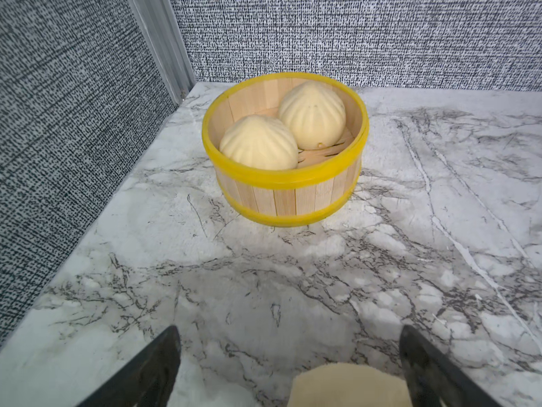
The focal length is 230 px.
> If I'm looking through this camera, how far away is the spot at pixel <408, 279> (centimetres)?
Roughly 17.8 cm.
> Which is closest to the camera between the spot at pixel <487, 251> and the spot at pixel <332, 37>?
The spot at pixel <487, 251>.
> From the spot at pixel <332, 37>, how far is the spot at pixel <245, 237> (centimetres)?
Roughly 31.0 cm.
